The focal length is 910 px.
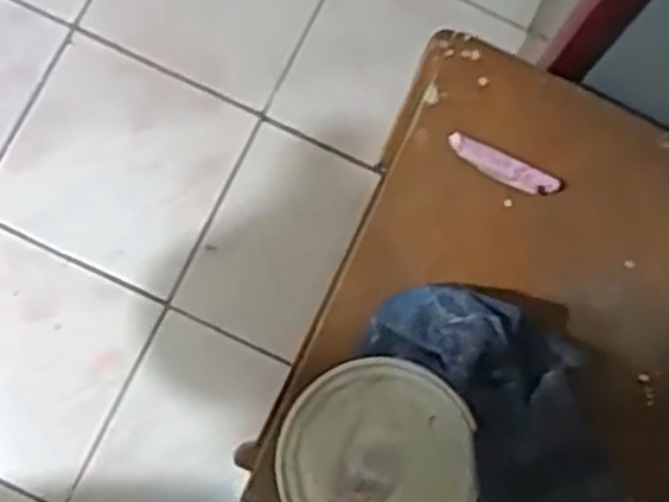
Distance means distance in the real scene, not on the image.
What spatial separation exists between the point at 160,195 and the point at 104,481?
1.312ft

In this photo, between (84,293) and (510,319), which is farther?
(84,293)

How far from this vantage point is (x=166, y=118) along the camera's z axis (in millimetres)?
1315

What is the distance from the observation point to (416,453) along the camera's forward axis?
804mm

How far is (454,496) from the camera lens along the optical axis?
2.626 ft

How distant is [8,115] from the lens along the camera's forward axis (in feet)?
4.293

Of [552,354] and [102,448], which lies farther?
[102,448]

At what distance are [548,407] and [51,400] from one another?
710 millimetres

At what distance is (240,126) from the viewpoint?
1309 mm

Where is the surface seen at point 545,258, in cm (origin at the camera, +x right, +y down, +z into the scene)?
(20.2, 0.7, 86.8)

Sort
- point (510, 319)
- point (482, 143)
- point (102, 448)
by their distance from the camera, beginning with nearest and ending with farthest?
point (510, 319)
point (482, 143)
point (102, 448)

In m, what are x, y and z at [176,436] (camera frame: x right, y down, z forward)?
(-0.214, 0.251, 1.221)

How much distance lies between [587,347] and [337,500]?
29.0cm

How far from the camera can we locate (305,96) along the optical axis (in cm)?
140.6

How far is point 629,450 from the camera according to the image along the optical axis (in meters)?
0.835

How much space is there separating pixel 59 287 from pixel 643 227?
2.557 ft

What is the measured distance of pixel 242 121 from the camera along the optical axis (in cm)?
131.0

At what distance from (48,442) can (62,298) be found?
195 mm

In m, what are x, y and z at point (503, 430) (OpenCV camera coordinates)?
(0.153, 0.162, 0.815)

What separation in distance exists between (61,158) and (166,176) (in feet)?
0.502

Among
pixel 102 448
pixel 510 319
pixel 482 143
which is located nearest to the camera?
pixel 510 319

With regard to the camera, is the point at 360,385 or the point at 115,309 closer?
the point at 360,385

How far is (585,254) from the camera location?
87.1cm
